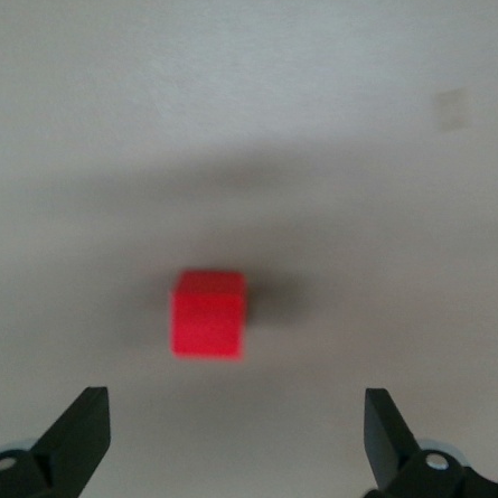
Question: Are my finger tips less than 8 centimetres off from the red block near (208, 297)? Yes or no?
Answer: No.

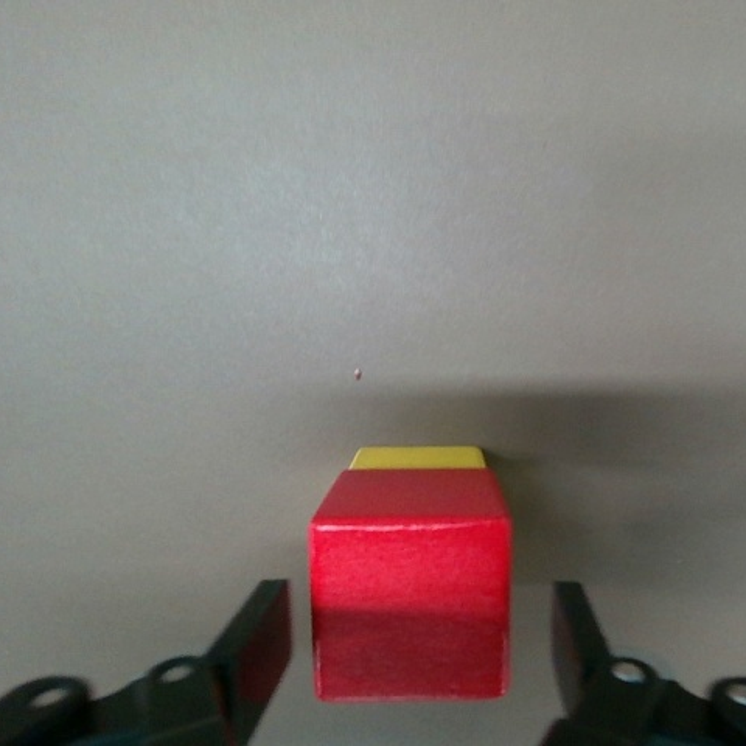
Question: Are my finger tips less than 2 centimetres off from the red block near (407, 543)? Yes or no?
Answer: No.

